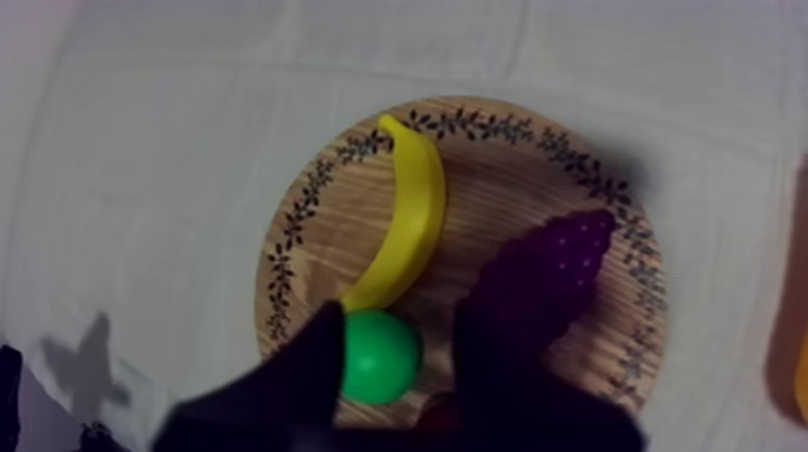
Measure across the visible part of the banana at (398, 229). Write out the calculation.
True size ≈ 12.1 cm
Edges: (382, 308), (418, 133)
Size in the image = √((418 - 382)² + (308 - 133)²) = 179 px
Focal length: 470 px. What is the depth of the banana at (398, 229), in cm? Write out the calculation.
Distance from the camera = focal length · true size / size in the image = 470 · 12.1 / 179 = 31.8 cm
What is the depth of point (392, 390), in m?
0.293
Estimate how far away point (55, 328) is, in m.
0.471
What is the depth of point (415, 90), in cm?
35.3
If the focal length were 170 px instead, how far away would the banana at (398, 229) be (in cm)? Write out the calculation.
Distance from the camera = focal length · true size / size in the image = 170 · 12.1 / 179 = 11.5 cm
